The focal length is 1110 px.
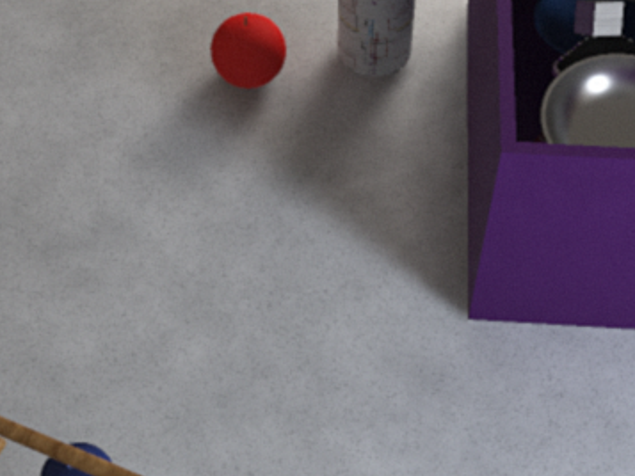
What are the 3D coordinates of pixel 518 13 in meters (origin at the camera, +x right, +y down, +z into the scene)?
(0.207, -0.231, 1.144)

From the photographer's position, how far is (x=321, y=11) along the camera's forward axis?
45.42 inches

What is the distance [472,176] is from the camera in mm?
976

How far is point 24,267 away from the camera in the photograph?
3.187ft

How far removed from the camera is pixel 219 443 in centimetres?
87.3

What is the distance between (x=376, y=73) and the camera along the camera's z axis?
1090mm

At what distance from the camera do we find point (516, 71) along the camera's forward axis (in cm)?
109.8

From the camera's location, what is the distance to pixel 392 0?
1.015 meters

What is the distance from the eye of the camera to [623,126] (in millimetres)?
895

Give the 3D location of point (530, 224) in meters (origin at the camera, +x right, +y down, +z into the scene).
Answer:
(0.158, -0.010, 0.822)

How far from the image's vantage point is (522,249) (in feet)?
2.783

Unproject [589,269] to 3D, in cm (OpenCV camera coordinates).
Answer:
(21.1, 2.4, 86.3)
